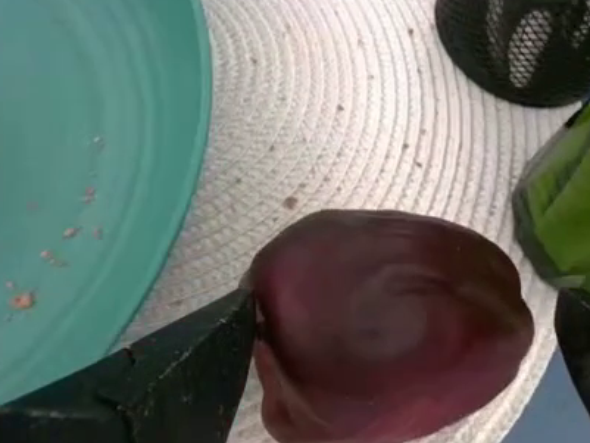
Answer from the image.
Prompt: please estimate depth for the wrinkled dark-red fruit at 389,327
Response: ~0.097 m

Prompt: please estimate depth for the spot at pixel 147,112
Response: ~0.162 m

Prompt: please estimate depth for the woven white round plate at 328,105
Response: ~0.183 m

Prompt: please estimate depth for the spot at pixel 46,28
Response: ~0.177 m

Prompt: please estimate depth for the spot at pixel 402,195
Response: ~0.171 m

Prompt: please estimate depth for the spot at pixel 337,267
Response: ~0.105 m

